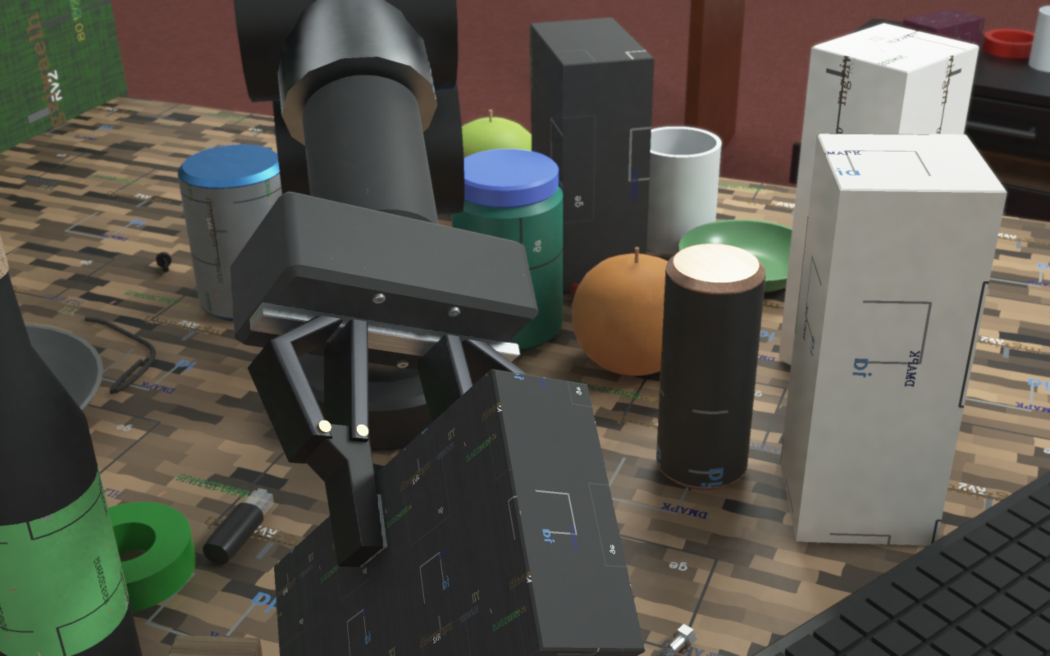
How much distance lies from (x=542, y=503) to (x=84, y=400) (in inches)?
18.15

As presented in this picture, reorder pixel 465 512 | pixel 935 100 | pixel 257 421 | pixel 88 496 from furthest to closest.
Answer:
pixel 257 421 → pixel 935 100 → pixel 88 496 → pixel 465 512

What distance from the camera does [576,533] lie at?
14.55 inches

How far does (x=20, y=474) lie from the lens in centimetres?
47.6

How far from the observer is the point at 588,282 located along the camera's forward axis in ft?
2.529

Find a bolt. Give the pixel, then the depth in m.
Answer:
[163,261], 0.933 m

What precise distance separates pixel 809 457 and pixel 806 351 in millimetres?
55

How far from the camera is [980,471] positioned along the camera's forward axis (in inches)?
27.43

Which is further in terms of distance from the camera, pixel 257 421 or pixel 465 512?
pixel 257 421

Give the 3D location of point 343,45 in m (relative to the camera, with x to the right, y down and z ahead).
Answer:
(-0.079, -0.123, 0.520)

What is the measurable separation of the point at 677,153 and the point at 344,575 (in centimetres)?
60.4

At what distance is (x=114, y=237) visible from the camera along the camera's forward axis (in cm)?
99.2

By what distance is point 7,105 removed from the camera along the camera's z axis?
1.161 meters

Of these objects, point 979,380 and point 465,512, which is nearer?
point 465,512

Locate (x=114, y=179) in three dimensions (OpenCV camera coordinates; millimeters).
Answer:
(-377, -137, 1101)

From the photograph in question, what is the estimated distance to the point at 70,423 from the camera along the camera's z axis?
49.2 cm

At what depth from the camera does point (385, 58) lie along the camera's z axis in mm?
521

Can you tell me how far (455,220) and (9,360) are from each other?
1.198ft
